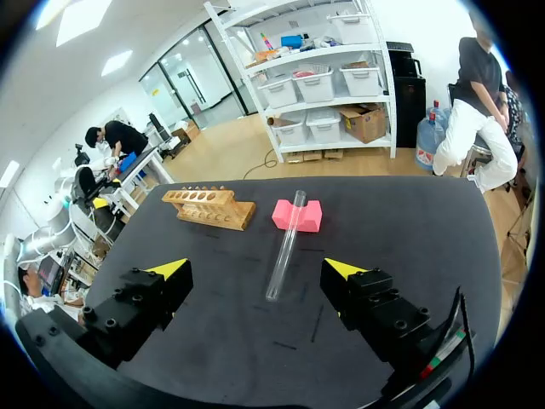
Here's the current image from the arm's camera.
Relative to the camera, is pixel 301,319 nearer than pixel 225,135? yes
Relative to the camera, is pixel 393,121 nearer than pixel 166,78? yes
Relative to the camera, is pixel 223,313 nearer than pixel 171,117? yes
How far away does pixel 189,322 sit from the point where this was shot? 0.258 m
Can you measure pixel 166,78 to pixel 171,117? 1.137 m
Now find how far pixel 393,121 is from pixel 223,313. 1.594 m
